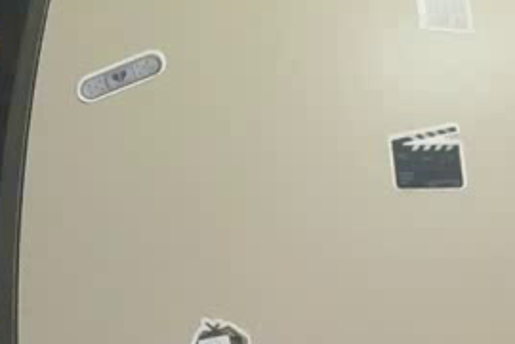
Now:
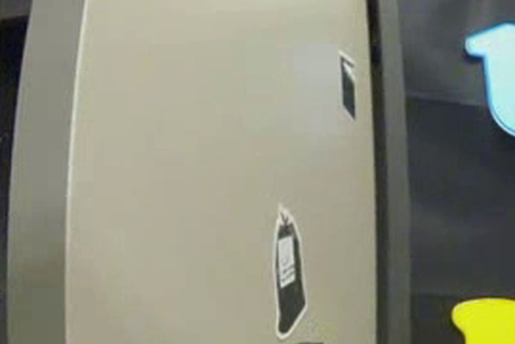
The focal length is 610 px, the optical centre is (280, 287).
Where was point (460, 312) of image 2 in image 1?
out of view
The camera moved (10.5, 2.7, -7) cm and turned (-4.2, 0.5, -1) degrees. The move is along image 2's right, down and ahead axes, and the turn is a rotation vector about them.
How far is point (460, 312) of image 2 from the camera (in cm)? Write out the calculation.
In image 1: out of view, so can't triangulate
Depth by eye ≈ 102.5 cm
